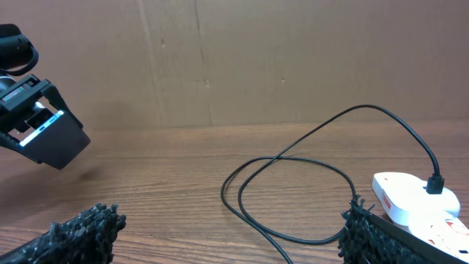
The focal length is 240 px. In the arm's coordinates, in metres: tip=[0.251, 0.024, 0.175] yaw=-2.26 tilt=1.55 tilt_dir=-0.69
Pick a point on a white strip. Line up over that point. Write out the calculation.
White strip: pixel (410, 198)
Spot straight below the gripper: below the image
Offset right in the image: about 0.196 m
Offset up in the image: about 0.146 m
Image right, in the arm's axes = (cos(yaw), sin(yaw)) = (cos(-2.26), sin(-2.26)) = (-0.636, -0.772)
Image up, in the arm's axes = (-sin(yaw), cos(yaw)) = (0.772, -0.636)
Move = offset right * image right + offset up * image up = 0.196 * (-0.636, -0.772) + 0.146 * (0.772, -0.636) = (-0.012, -0.244) m
Goal = tip + move = (0.251, 0.024) + (-0.012, -0.244) = (0.239, -0.220) m
Length of the move = sqrt((-0.012)^2 + (-0.244)^2) = 0.244 m
Lined up before moving (within 0.02 m)? 0.244 >= 0.02, so no
